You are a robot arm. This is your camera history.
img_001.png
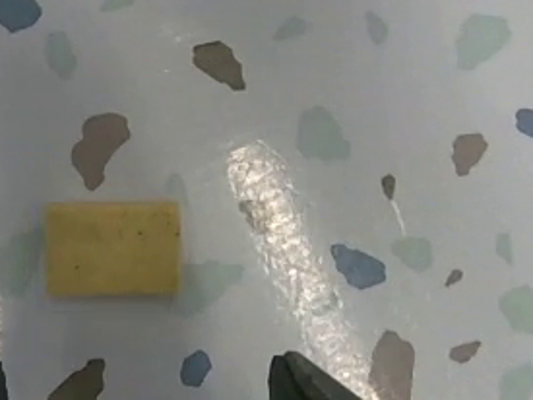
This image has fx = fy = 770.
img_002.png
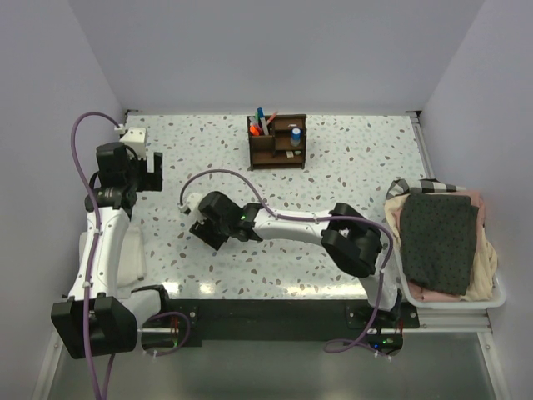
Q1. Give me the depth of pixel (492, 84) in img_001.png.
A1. 206 millimeters

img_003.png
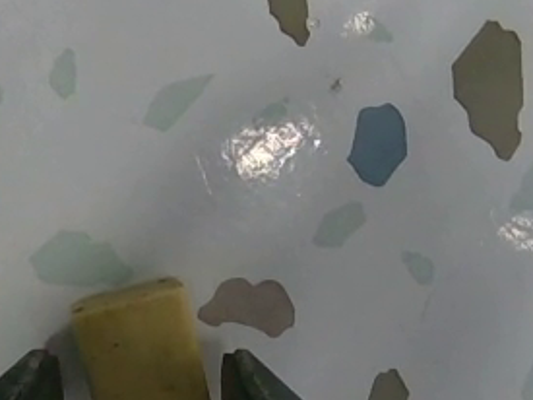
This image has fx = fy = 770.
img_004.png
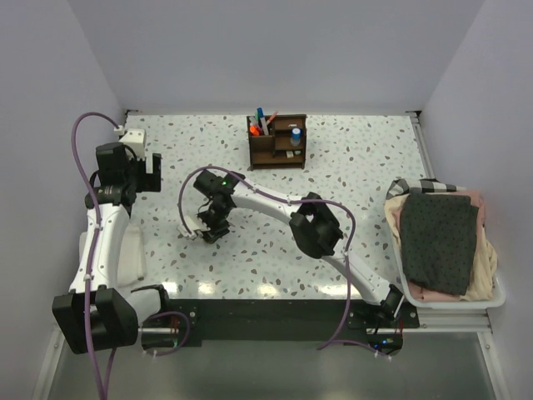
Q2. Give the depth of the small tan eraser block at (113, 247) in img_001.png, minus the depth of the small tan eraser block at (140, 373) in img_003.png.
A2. 41 millimeters

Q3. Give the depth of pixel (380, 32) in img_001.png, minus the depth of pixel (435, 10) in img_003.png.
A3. 41 millimeters

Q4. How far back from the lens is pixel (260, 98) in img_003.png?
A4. 152 millimeters

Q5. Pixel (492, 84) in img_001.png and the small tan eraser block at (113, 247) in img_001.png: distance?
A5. 104 millimeters

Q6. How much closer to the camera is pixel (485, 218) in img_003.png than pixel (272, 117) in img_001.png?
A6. 31 millimeters

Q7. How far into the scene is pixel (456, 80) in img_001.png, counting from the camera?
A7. 205 millimeters

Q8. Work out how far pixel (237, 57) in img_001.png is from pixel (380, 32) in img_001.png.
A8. 36 millimeters

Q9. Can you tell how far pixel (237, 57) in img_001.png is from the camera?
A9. 194 millimeters

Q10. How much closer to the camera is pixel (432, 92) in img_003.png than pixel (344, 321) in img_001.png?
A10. 41 millimeters

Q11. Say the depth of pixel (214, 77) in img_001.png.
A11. 193 millimeters

